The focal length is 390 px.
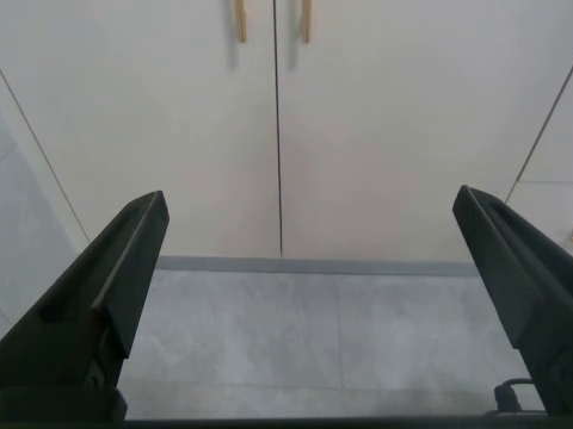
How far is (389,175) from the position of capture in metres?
0.690

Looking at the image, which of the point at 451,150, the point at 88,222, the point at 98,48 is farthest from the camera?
the point at 88,222

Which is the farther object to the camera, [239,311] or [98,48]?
[239,311]

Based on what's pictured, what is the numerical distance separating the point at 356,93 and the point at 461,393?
24.48 inches

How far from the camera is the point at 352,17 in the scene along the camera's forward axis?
50.9 cm

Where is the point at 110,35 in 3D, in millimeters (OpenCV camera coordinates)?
(-239, -244, 526)

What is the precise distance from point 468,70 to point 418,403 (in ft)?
2.005

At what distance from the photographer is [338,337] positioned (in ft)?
2.796

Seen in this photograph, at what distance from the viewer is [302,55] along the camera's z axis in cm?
54.5

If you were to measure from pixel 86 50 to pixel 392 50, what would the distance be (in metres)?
0.426

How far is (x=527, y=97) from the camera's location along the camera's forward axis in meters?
0.579

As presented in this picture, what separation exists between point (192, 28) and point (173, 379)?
65.8cm

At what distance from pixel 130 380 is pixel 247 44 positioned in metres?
0.682

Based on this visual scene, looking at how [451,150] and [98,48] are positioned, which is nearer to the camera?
[98,48]

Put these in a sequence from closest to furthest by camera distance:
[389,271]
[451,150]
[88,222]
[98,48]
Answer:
1. [98,48]
2. [451,150]
3. [88,222]
4. [389,271]

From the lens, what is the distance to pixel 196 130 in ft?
2.068

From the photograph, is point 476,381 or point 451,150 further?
point 476,381

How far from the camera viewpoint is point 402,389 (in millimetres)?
775

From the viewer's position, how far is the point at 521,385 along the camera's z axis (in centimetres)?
76.7

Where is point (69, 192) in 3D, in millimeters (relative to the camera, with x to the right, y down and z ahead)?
(-405, -41, 721)

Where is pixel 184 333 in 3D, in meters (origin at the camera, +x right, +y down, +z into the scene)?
(-0.228, 0.265, 0.861)

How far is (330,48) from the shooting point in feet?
1.764

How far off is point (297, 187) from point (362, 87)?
0.709ft
